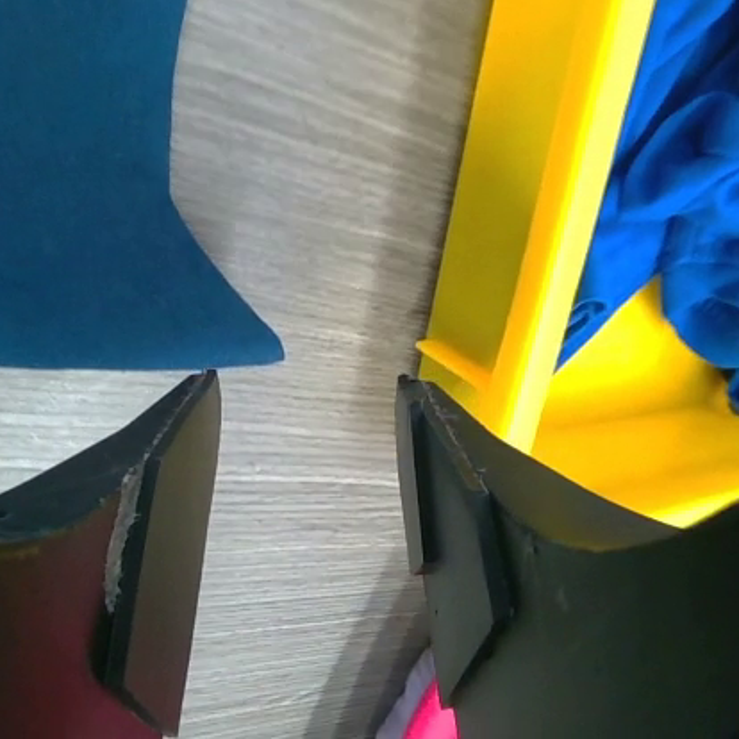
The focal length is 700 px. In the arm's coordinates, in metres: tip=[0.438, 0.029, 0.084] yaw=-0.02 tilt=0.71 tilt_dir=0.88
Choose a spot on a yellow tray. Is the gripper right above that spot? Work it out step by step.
Yellow tray: pixel (632, 418)
Going straight down, the gripper lands at: (215, 310)
Offset right in the image ≈ 0.202 m
Offset up in the image ≈ -0.088 m
Image right, in the arm's axes = (cos(yaw), sin(yaw)) = (cos(-0.02), sin(-0.02)) = (1.000, -0.020)
Image up, in the arm's axes = (-sin(yaw), cos(yaw)) = (0.020, 1.000)
Move = offset right × image right + offset up × image up = 0.202 × (1.000, -0.020) + (-0.088) × (0.020, 1.000) = (0.200, -0.092) m
New position = tip + move = (0.438, 0.029) + (0.200, -0.092) = (0.638, -0.063) m
Length of the move = √(0.200² + (-0.092)²) = 0.220 m
Lined up (within 0.02 m)? 0.220 ≥ 0.02, so no
